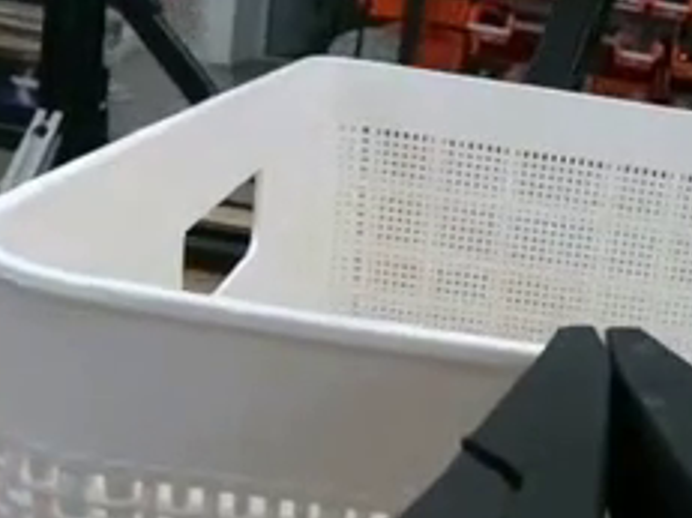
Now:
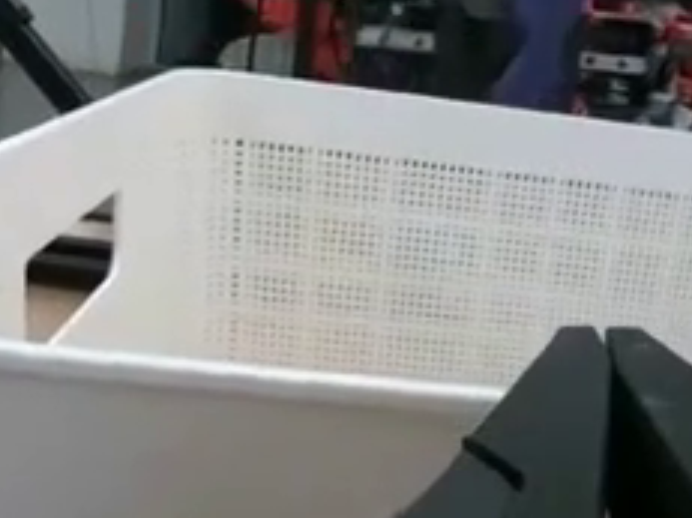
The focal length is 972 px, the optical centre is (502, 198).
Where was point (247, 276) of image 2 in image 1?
[369, 260]
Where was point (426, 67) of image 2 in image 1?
[543, 60]
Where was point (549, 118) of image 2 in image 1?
[669, 113]
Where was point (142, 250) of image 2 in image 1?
[277, 230]
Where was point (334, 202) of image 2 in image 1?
[455, 189]
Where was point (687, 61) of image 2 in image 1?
out of view
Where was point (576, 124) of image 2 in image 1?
out of view
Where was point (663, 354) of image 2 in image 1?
on the gripper
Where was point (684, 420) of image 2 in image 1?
on the gripper
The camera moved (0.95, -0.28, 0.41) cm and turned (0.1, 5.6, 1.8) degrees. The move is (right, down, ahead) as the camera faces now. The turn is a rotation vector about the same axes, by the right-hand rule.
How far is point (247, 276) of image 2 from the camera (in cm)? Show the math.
Match in image 1: (369, 260)
Lens distortion: small
Corrected for the turn = (369, 260) rotated by (-0.1, -5.6, -1.8) degrees = (273, 269)
Parallax in x = 273 - 247 = 26 px
Pixels from centre = 273 - 502 = -229 px
Depth = (focal length × move right - pixels from centre × move ahead) / parallax = (972 × 0.95 - (-229) × 0.41) / 26 = (923.4 - (-93.89)) / 26 = 1017.29 / 26 = 39.1 cm
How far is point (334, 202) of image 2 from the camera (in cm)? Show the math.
Match in image 1: (455, 189)
Lens distortion: small
Corrected for the turn = (455, 189) rotated by (-0.1, -5.6, -1.8) degrees = (359, 194)
Parallax in x = 359 - 334 = 25 px
Pixels from centre = 359 - 502 = -143 px
Depth = (focal length × move right - pixels from centre × move ahead) / parallax = (972 × 0.95 - (-143) × 0.41) / 25 = (923.4 - (-58.63)) / 25 = 982.03 / 25 = 39.3 cm
